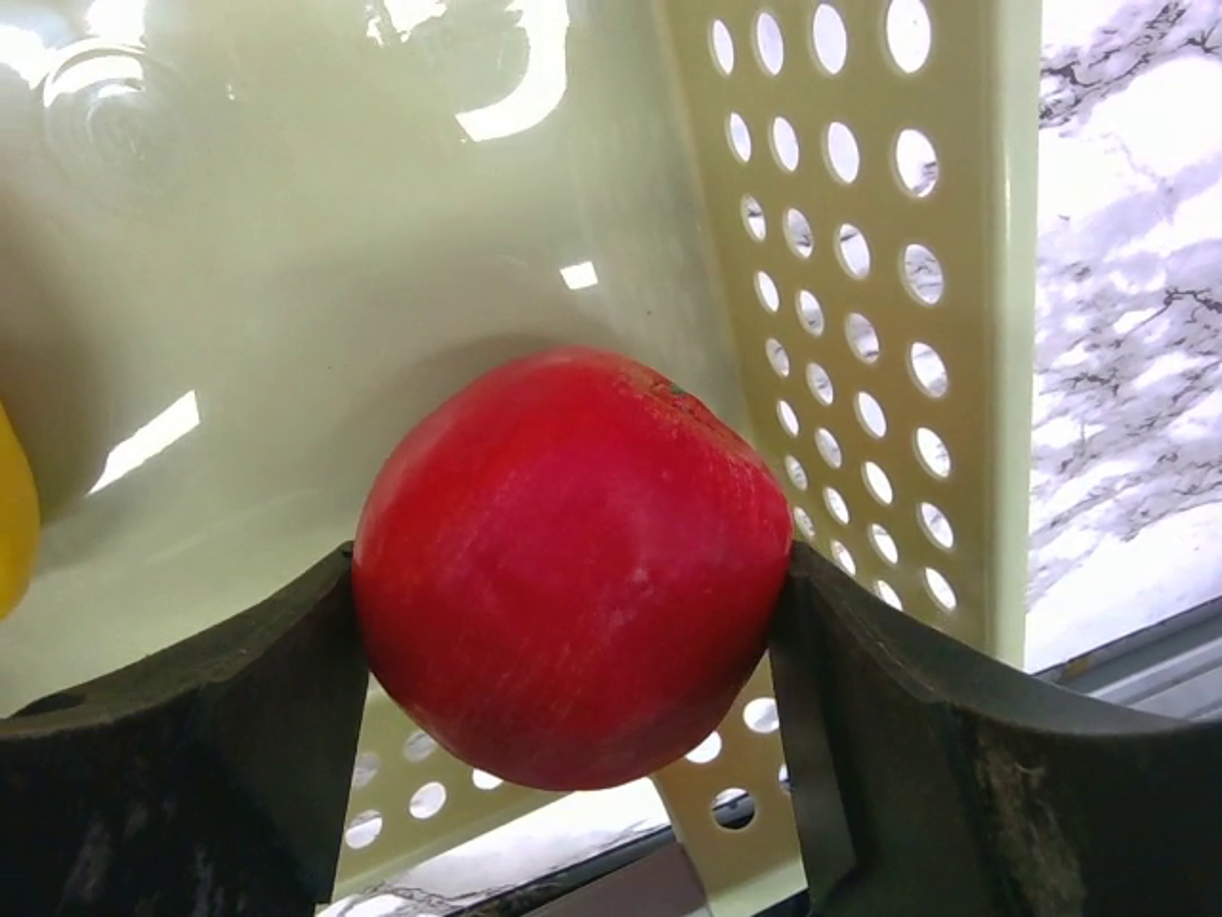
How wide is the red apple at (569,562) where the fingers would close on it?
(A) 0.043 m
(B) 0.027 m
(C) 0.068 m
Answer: C
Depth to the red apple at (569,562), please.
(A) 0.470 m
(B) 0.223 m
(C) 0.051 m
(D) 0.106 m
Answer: D
